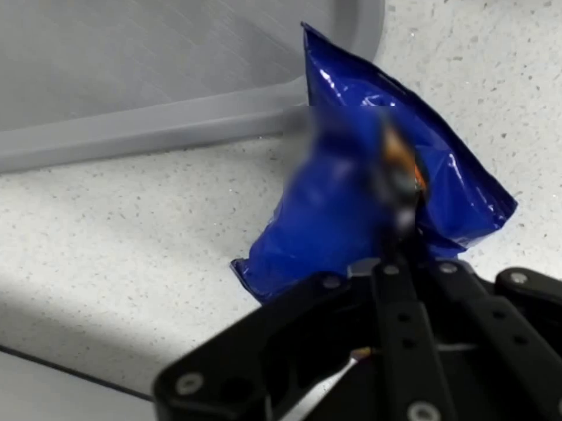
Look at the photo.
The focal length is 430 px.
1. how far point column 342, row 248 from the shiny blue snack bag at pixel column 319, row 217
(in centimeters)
1.4
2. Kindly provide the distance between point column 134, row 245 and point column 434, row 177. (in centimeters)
21.7
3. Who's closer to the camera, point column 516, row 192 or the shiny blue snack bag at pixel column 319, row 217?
shiny blue snack bag at pixel column 319, row 217
